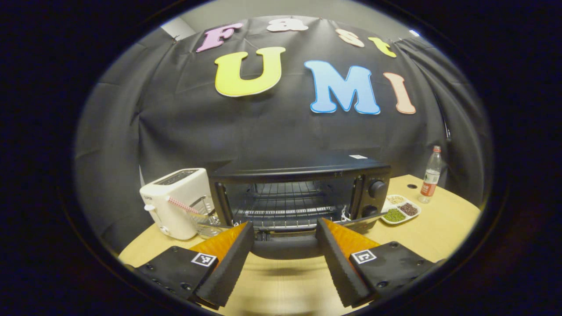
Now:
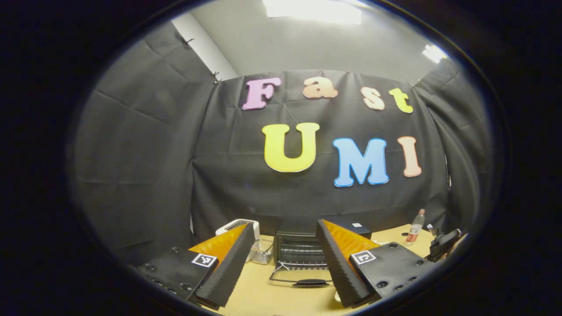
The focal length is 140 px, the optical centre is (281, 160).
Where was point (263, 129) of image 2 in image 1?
[216, 60]
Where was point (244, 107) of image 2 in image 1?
[198, 50]
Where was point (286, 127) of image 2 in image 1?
[244, 53]
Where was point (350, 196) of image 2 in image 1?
[335, 127]
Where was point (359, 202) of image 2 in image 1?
[348, 135]
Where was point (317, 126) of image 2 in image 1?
[282, 49]
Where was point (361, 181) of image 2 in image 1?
[346, 108]
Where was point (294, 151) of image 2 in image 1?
[253, 73]
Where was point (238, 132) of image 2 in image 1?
[188, 70]
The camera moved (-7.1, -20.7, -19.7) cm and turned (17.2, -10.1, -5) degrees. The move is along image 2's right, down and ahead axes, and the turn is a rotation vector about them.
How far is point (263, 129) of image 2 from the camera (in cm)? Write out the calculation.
Same point in image 1: (216, 60)
Lens distortion: too large to triangulate
Depth by eye ≈ 88.4 cm
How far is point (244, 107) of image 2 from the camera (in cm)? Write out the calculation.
Same point in image 1: (198, 50)
Lens distortion: too large to triangulate
Depth by eye ≈ 98.3 cm
